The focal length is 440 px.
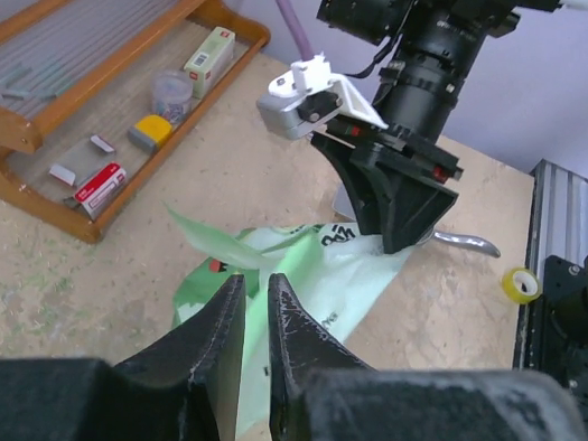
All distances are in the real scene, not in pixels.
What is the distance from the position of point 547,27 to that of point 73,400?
2.417ft

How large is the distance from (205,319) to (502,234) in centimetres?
65.2

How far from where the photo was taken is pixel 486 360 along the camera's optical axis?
0.545 metres

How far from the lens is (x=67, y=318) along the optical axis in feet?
1.529

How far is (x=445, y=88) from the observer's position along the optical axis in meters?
0.307

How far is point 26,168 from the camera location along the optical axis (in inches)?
21.39

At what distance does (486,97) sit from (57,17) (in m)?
0.635

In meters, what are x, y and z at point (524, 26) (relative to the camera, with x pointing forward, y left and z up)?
(0.612, -0.326, 0.274)

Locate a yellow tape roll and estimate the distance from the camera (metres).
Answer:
[520, 284], 0.615 metres

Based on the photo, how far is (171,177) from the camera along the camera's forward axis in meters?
0.591

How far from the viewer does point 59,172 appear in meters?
0.528

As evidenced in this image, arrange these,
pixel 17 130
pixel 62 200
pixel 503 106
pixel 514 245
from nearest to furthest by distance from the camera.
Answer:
1. pixel 17 130
2. pixel 62 200
3. pixel 514 245
4. pixel 503 106

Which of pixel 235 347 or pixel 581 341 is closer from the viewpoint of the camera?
pixel 235 347

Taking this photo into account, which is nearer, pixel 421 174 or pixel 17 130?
pixel 421 174

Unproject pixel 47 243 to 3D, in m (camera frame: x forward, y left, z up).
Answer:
(0.506, 0.292, -0.027)

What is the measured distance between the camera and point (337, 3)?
301mm

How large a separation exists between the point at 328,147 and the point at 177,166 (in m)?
0.333

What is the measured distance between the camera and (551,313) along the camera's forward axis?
1.914ft

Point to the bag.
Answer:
(348, 273)
